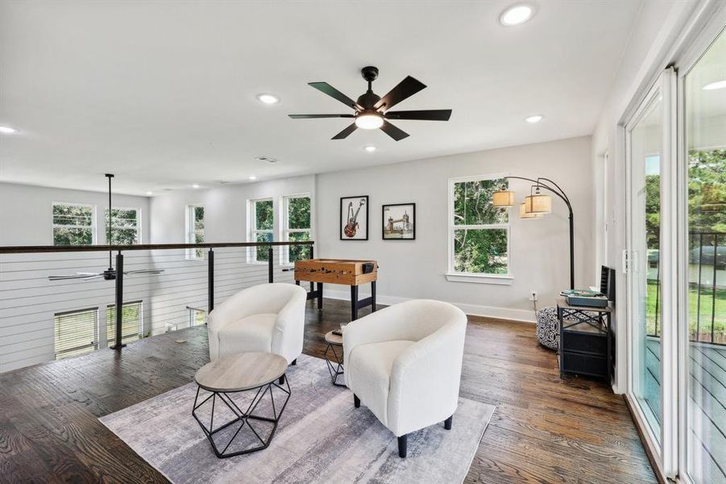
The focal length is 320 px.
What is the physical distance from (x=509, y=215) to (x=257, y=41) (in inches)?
154

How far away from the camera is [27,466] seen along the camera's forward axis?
5.62 feet

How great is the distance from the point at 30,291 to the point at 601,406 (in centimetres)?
947

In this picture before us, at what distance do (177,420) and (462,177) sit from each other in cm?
453

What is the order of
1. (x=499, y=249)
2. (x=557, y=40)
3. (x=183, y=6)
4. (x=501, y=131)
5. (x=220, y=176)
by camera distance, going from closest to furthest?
1. (x=183, y=6)
2. (x=557, y=40)
3. (x=501, y=131)
4. (x=499, y=249)
5. (x=220, y=176)

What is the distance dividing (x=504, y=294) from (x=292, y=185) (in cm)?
460

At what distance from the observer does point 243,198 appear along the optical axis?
7.60 m

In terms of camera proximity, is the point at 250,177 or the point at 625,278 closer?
the point at 625,278

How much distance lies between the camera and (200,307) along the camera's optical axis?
7980 mm

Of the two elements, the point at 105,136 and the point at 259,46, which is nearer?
the point at 259,46

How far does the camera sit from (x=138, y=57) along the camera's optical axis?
90.1 inches

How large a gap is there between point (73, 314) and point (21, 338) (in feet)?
2.98

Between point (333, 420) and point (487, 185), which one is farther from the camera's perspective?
point (487, 185)

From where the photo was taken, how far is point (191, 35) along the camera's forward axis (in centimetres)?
205

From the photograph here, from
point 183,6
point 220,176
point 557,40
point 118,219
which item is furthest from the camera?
point 118,219

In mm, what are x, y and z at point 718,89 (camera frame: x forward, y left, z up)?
(1200, -1321, 565)

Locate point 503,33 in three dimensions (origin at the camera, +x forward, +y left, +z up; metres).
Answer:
(2.04, -0.89, 1.32)

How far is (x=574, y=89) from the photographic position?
111 inches

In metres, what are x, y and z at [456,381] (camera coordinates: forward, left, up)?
(1.98, -0.57, -0.85)

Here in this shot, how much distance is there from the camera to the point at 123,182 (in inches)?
277

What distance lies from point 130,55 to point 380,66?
5.77 ft

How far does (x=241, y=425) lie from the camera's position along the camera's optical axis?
2.05 meters

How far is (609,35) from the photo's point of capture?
2.08 meters
